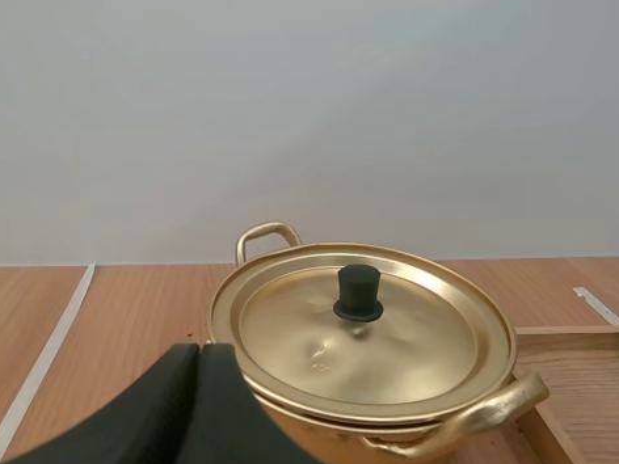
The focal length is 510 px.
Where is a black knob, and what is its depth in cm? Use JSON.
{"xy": [359, 294], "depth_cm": 27.8}
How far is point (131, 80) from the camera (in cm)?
42.7
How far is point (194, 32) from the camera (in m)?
0.410
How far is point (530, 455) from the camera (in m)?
0.292
